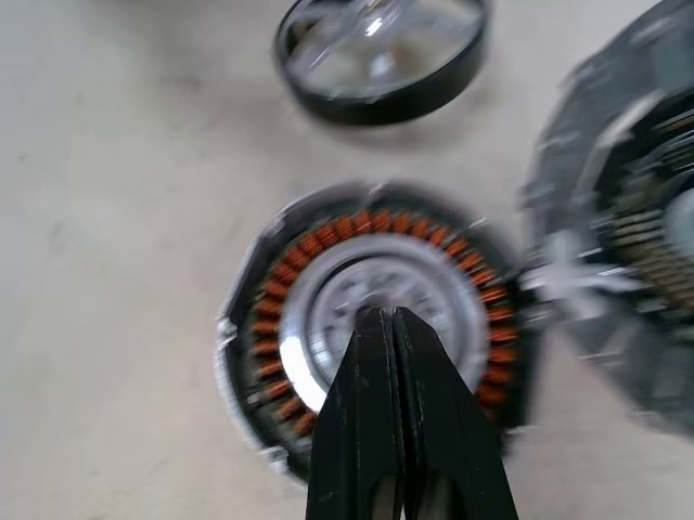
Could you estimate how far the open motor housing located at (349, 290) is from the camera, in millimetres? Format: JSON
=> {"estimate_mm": 126}
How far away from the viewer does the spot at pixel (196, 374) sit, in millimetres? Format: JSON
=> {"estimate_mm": 137}
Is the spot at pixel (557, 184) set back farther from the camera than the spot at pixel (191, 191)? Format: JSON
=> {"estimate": false}
